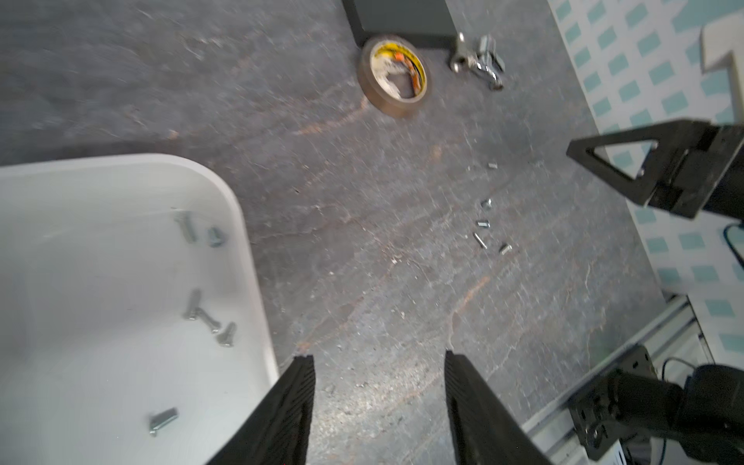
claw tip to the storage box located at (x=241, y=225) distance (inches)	5.3
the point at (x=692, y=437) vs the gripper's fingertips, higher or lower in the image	lower
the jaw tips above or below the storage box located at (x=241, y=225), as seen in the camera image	below
